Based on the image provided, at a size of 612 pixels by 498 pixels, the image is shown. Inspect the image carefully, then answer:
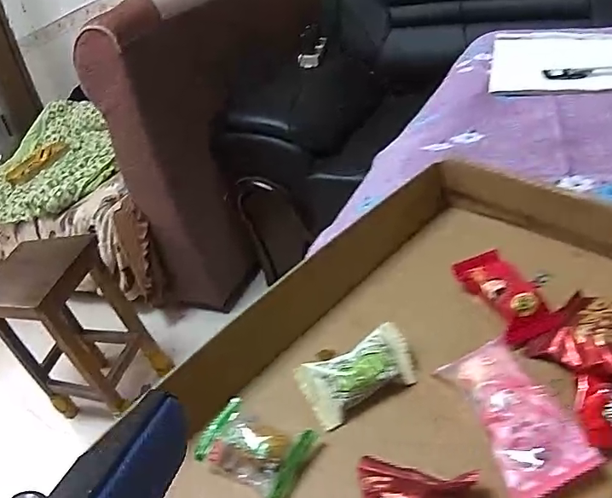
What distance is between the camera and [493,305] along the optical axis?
27.7cm

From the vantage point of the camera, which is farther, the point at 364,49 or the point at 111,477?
the point at 364,49

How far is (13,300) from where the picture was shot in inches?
44.54

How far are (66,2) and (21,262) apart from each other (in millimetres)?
1895

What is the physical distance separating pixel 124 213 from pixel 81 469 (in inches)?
57.83

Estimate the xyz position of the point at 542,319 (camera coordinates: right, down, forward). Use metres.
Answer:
(0.122, 0.037, 0.251)

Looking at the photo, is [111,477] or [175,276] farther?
[175,276]

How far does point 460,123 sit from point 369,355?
11.96 inches

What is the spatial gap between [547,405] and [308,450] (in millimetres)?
115

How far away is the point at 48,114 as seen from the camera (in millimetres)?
2386

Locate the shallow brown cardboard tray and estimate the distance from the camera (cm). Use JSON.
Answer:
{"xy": [589, 209], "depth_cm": 28.3}

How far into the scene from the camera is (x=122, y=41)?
1097mm

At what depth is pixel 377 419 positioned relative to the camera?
24.7 cm

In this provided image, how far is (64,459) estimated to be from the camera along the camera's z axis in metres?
1.33

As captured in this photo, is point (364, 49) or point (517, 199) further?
point (364, 49)

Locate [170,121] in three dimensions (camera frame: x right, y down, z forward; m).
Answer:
(-0.354, -0.318, 1.281)

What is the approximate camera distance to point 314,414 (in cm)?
25.9

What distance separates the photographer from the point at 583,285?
0.905ft
